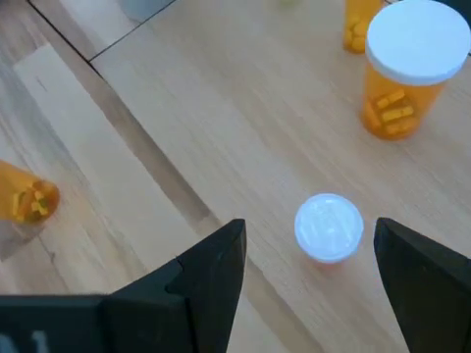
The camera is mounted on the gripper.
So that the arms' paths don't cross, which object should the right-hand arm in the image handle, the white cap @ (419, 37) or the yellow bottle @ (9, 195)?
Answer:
the white cap
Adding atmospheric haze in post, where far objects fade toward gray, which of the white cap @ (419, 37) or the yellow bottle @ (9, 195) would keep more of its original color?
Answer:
the white cap
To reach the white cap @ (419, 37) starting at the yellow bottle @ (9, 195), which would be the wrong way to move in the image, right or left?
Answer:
left
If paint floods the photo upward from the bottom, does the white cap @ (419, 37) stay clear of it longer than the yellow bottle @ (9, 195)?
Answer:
yes
